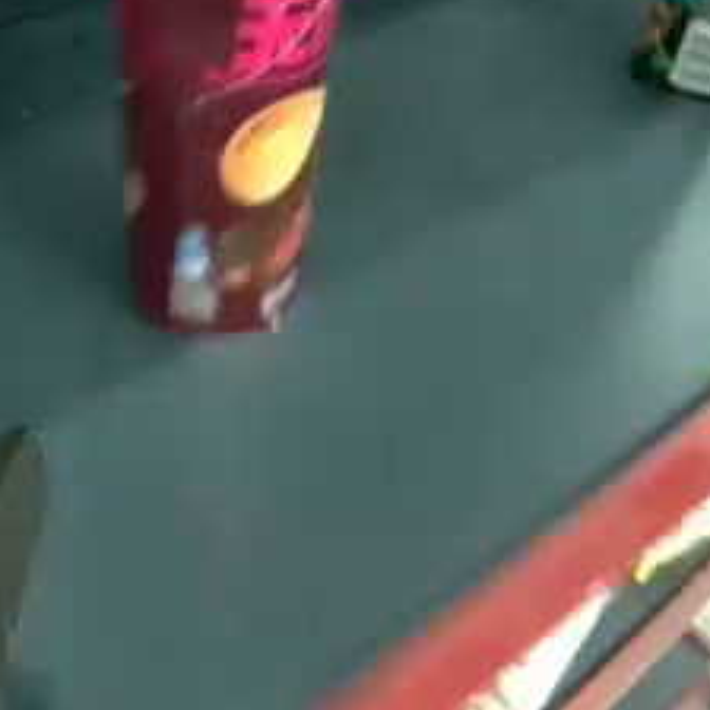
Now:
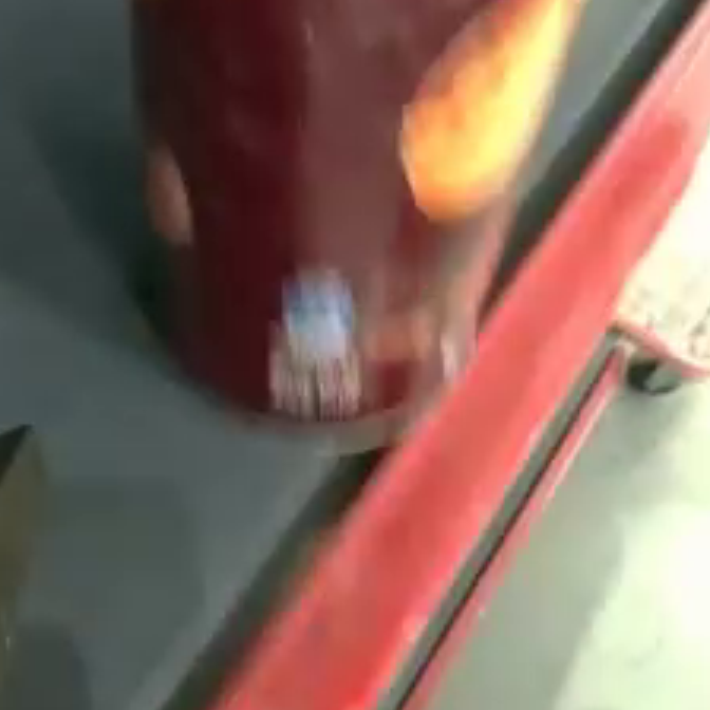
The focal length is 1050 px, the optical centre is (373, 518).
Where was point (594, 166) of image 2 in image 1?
[657, 454]
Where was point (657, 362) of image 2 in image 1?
out of view
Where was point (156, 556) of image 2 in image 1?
[351, 593]
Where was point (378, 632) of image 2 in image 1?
[463, 684]
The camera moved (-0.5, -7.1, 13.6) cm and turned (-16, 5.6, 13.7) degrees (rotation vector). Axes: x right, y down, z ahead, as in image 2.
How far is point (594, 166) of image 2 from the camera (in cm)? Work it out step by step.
Match in image 1: (657, 454)
Lens distortion: small
With the camera's turn undone = (657, 454) rotated by (16, -5.6, -13.7) degrees = (505, 96)
Parallax in x = 505 - 594 = -89 px
Pixels from centre = 505 - 373 = 132 px
Depth = (focal length * move right - pixels from centre * move ahead) / parallax = (1050 * (-0.5) - 132 * 13.6) / (-89) = (-525 - 1795.2) / (-89) = -2320.2 / (-89) = 26.1 cm
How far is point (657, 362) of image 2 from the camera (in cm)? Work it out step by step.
Match in image 1: out of view, so can't triangulate
Depth ≈ 129.9 cm
